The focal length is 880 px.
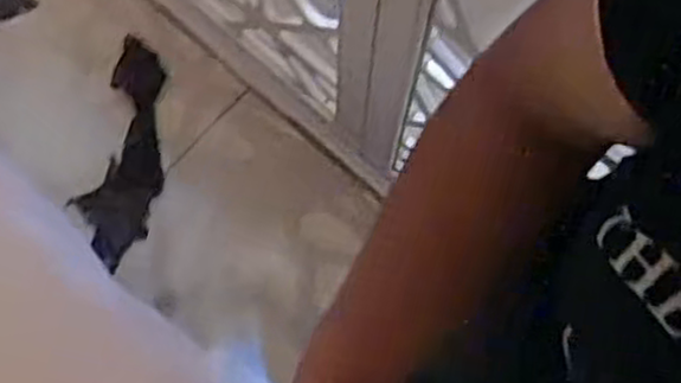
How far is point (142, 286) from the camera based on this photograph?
1.39 metres

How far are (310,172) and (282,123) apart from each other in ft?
0.30

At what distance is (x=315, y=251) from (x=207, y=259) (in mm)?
174

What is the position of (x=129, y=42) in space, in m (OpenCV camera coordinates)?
(-0.348, -0.246, 1.439)

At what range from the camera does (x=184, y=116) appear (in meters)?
1.41

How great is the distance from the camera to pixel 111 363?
1009 millimetres

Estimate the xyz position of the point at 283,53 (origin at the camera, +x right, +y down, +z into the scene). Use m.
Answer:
(-0.090, -0.218, 1.389)

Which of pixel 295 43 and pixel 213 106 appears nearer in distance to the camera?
pixel 295 43

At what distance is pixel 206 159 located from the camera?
4.628 feet

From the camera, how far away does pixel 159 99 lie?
1.43 m

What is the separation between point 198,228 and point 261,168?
0.14 meters

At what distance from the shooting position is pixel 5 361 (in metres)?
0.98

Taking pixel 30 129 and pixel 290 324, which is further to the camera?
pixel 30 129

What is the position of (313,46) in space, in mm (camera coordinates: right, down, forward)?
(-39, -206, 1254)

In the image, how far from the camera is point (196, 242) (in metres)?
1.41

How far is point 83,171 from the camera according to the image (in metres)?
1.45

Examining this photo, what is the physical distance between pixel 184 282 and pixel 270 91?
0.34 m

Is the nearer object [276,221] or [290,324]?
[290,324]

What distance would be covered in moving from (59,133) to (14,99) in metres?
0.10

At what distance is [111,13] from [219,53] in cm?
19.3

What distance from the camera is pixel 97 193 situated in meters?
1.38
